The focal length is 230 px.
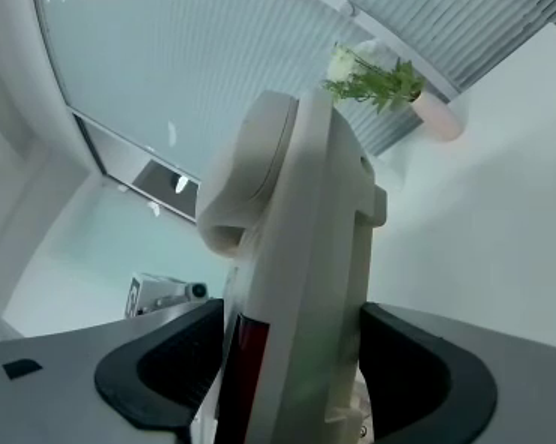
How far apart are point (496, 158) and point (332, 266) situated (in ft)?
1.209

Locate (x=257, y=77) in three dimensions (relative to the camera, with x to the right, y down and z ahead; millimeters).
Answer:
(-63, -416, 573)

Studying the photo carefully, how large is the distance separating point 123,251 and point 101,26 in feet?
5.156

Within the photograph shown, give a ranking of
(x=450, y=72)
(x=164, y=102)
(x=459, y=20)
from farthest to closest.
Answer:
(x=164, y=102), (x=450, y=72), (x=459, y=20)

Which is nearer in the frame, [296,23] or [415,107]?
[415,107]

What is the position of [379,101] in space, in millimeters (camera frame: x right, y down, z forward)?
(192, -225, 365)

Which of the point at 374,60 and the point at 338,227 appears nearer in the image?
the point at 338,227

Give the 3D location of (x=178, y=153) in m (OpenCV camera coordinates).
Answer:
(-0.493, -0.324, 1.029)

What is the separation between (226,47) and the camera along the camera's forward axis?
511 mm

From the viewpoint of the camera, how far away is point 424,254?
1.140ft

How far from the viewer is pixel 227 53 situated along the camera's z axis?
52.7cm

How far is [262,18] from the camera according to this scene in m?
0.421

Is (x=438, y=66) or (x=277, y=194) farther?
(x=438, y=66)

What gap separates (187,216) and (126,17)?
1.631 metres

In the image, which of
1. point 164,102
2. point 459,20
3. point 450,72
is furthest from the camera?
point 164,102

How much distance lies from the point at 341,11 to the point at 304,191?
0.528 meters

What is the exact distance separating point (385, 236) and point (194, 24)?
74.1 centimetres

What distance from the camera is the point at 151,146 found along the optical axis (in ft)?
3.430

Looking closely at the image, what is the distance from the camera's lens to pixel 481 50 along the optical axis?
0.988 feet

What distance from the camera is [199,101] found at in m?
0.712

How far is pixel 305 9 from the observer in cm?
37.7

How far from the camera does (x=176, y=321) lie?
80mm

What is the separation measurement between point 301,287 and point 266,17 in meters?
0.615
